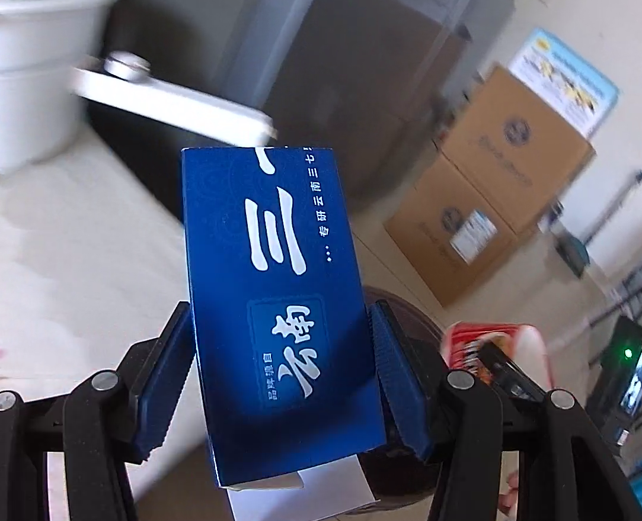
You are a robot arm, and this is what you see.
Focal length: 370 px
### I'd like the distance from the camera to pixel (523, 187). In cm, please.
About 79.2 cm from the camera.

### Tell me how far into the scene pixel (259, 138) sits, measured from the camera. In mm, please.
About 347 mm from the camera.

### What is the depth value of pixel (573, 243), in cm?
194.1 cm or so.

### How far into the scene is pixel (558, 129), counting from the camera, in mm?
I'd say 690 mm.

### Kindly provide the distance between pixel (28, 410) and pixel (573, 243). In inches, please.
It comes to 99.8 in.

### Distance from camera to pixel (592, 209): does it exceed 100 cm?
yes

